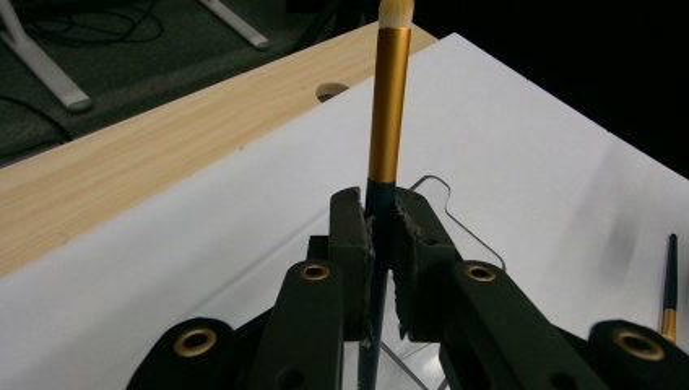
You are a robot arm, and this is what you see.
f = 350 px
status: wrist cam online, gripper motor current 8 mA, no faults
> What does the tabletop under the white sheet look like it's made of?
light wood
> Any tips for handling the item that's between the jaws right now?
Grip it by the handle with light force and keep the bristles from pressing against anything.
> How far does the camera sit from point 277,137, in centimetres?
The camera is 31.4 centimetres from point 277,137.
> am i right that point 62,130 is further from camera than the makeup brush at 389,104
True or false?
True.
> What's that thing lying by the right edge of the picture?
a dark-handled brush
> How much is the distance from the makeup brush at 389,104 to point 111,208, in centimetres?
approx 25.5 centimetres
> Quick one: how much further out is point 187,62 than point 138,309, in centimetres?
Estimated 115.9 centimetres.
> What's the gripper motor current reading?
8 mA
